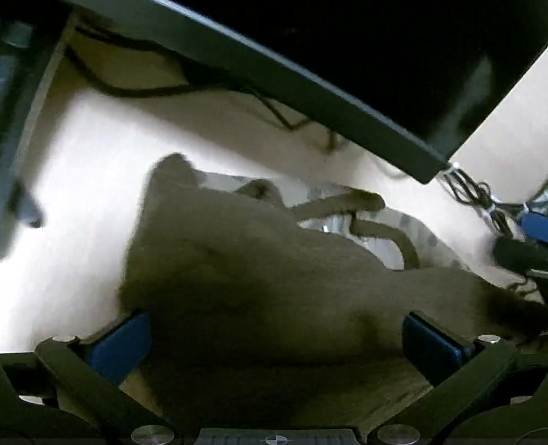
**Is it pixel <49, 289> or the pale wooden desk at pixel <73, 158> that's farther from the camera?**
The pale wooden desk at pixel <73, 158>.

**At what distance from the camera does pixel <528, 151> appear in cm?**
Approx. 47.5 centimeters.

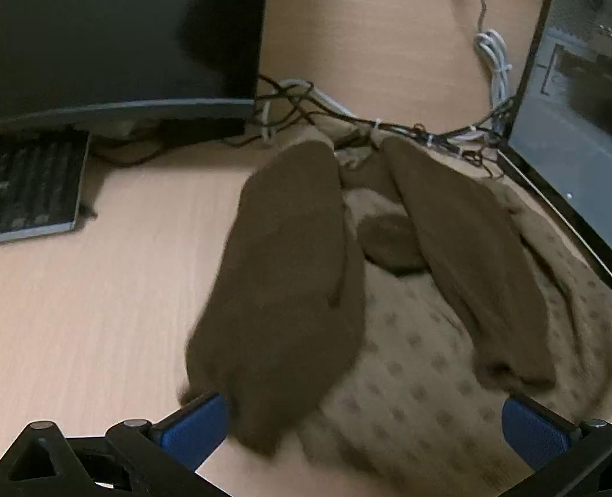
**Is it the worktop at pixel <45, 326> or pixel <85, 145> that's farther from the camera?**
Pixel <85, 145>.

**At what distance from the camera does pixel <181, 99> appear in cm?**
Approx. 39.7 centimeters.

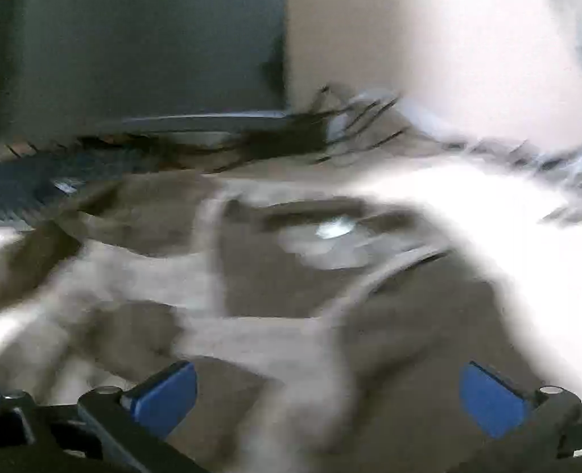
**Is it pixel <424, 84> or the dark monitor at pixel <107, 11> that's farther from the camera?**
Pixel <424, 84>.

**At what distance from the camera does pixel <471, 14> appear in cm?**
Approx. 43.3 centimeters.

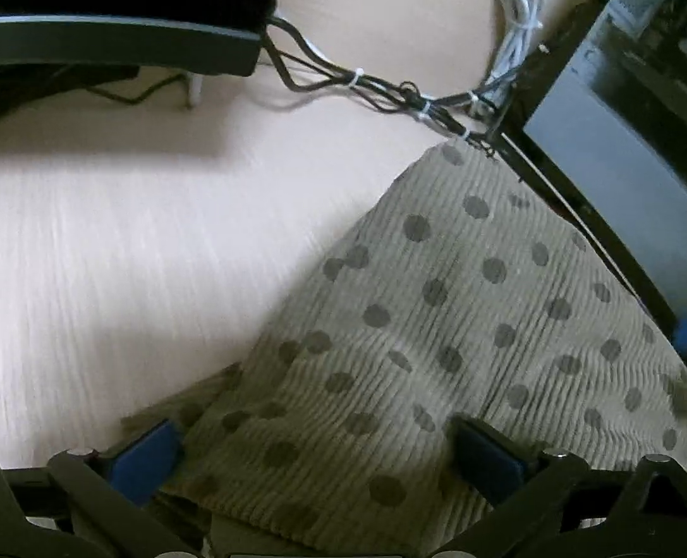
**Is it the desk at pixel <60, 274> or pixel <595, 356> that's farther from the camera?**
The desk at pixel <60, 274>.

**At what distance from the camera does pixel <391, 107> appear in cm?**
Approx. 44.2 centimeters.

